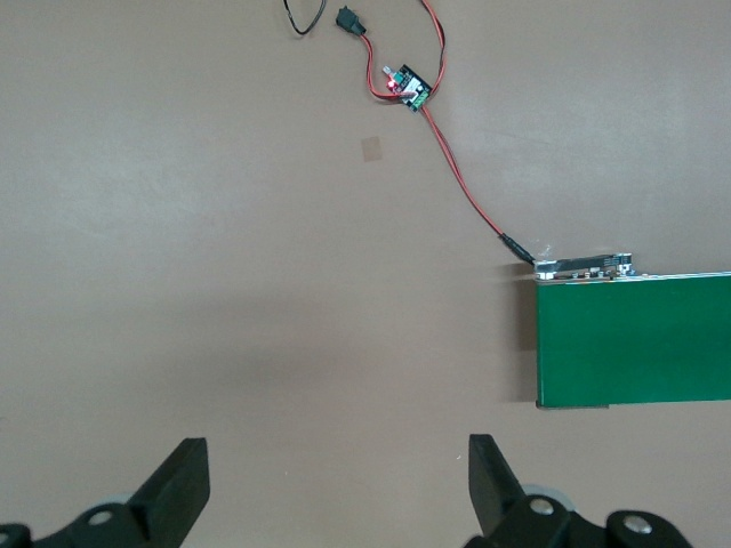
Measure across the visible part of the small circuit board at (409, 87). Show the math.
Physical size ~ 6.6 cm
Edges: (385, 66), (424, 101)
Size in pixels = sqrt((424 - 385)**2 + (101 - 66)**2) = 52 px
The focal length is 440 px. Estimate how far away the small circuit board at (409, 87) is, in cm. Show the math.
Distance = focal length * physical size / size in pixels = 440 * 6.6 / 52 = 55.8 cm
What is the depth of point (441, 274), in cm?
58.4
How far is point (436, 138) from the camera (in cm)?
55.9
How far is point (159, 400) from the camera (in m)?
0.639
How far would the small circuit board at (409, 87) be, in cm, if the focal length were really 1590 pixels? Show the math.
Distance = focal length * physical size / size in pixels = 1590 * 6.6 / 52 = 201.8 cm
